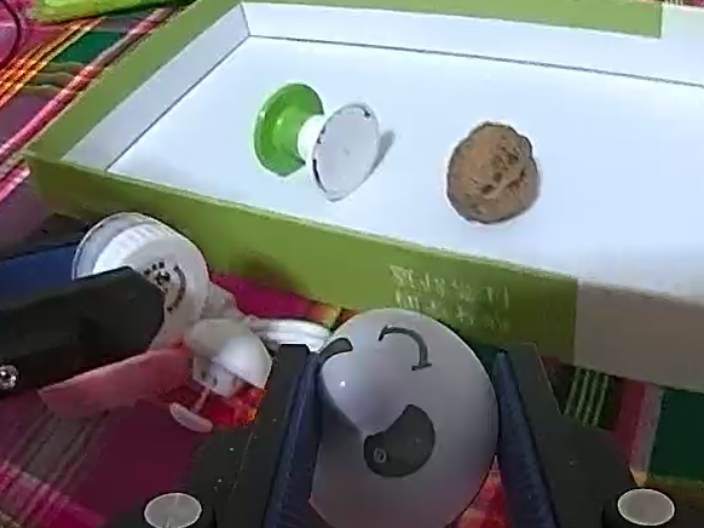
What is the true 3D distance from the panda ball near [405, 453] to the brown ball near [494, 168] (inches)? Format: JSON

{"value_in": 4.9}

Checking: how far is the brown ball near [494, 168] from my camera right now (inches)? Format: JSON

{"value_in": 8.8}

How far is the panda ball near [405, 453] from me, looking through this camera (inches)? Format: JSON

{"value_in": 4.4}

